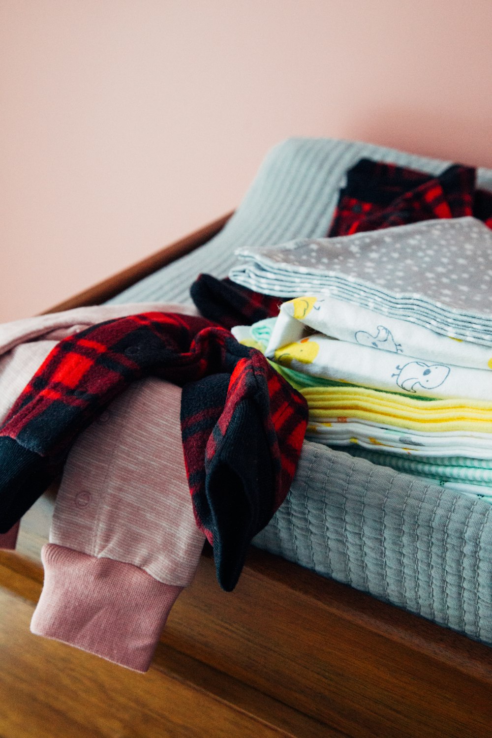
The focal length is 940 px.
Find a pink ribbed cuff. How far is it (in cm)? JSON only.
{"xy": [102, 606], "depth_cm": 55.5}
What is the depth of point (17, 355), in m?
0.61
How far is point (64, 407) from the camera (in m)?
0.55
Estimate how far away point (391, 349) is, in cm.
59.9
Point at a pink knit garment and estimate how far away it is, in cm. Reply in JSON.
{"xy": [122, 531], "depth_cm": 56.3}
